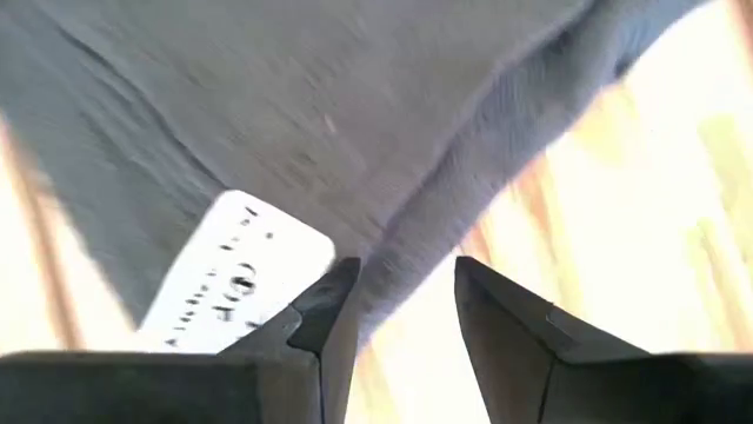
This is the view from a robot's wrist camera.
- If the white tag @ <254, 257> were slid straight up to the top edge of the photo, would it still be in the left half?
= yes
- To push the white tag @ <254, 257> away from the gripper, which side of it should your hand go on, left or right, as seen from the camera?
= right
